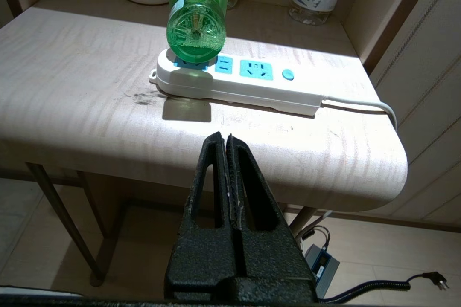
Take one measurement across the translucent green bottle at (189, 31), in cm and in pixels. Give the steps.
Physical size ~ 4.3 cm
Opposite edges: (167, 31), (225, 31)
Size in pixels = 225 - 167 = 58 px
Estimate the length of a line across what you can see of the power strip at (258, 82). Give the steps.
Physical size ~ 16.1 cm
Opposite edges: (156, 67), (318, 92)
Size in pixels = sqrt((318 - 156)**2 + (92 - 67)**2) = 164 px
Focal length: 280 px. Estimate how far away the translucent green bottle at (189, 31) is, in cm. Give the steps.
Depth = focal length * physical size / size in pixels = 280 * 4.3 / 58 = 20.8 cm
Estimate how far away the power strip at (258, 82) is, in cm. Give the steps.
Depth = focal length * physical size / size in pixels = 280 * 16.1 / 164 = 27.5 cm
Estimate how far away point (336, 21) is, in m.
0.46
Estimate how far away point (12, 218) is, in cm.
110.0
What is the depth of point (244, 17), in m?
0.45
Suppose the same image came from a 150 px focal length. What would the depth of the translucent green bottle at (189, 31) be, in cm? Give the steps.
Depth = focal length * physical size / size in pixels = 150 * 4.3 / 58 = 11.1 cm
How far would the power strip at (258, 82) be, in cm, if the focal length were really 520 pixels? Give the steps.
Depth = focal length * physical size / size in pixels = 520 * 16.1 / 164 = 51.0 cm
